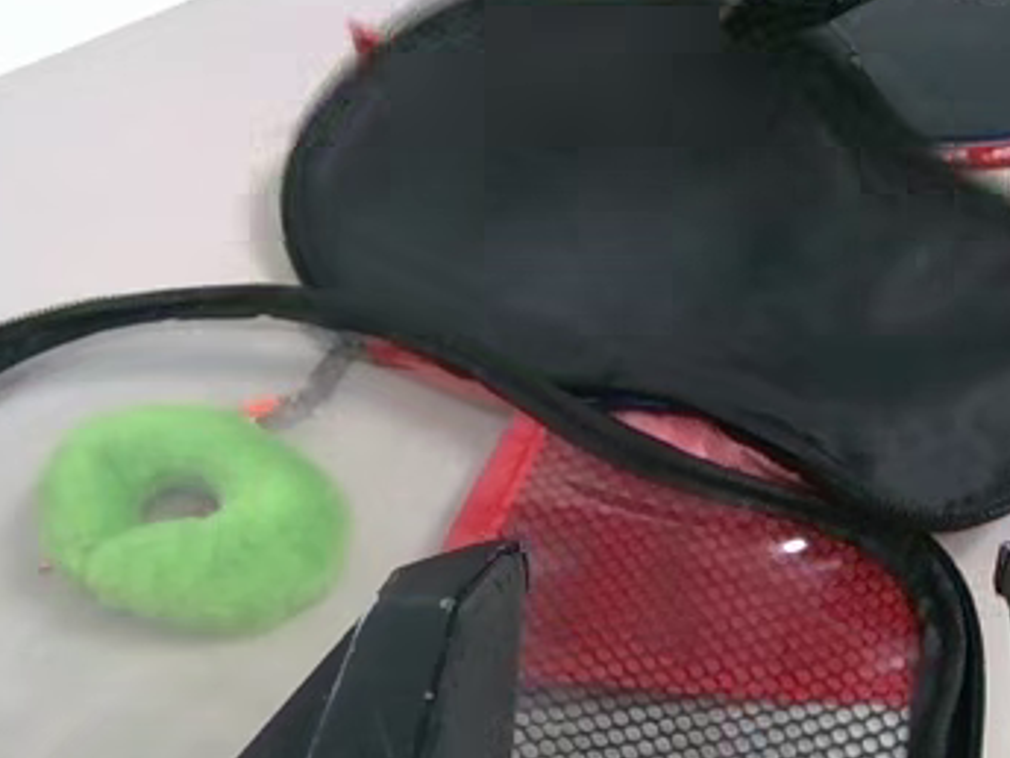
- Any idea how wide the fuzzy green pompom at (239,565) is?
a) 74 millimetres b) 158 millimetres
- a
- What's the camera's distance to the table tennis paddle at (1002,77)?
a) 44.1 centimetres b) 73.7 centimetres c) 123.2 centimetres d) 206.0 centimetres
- a
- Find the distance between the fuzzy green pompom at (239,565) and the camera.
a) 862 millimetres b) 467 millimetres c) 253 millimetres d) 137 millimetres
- c
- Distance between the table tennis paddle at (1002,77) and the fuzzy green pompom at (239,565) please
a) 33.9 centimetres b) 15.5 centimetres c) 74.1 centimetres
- a
